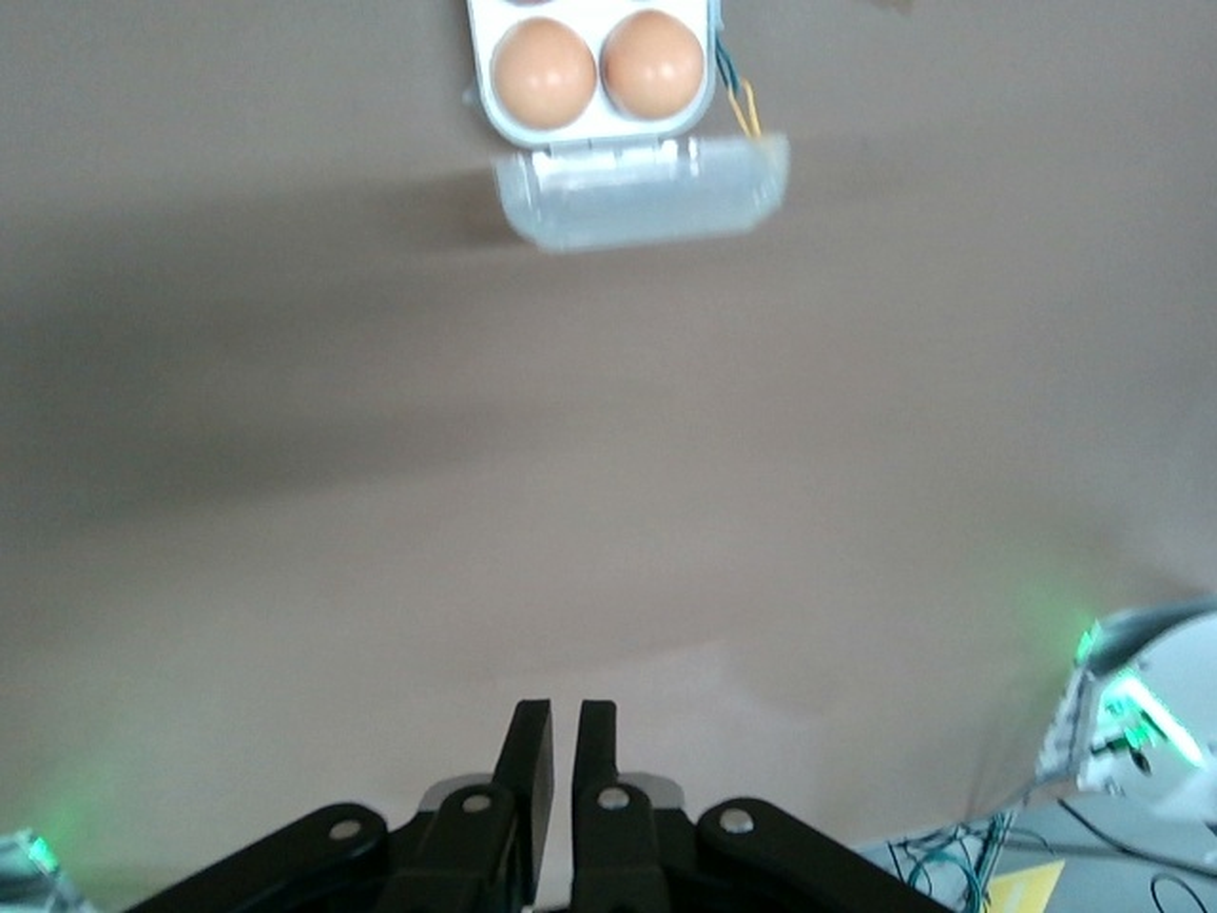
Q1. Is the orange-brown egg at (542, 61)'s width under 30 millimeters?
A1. no

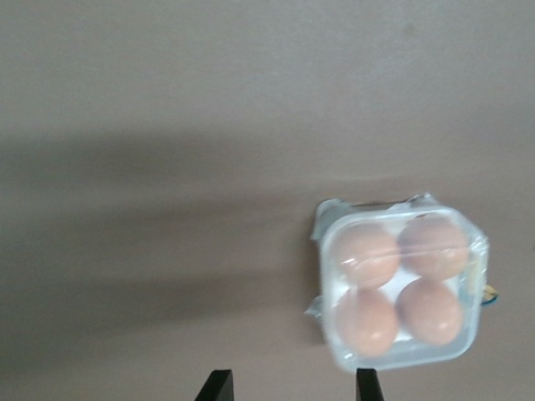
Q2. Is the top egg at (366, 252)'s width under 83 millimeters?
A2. yes

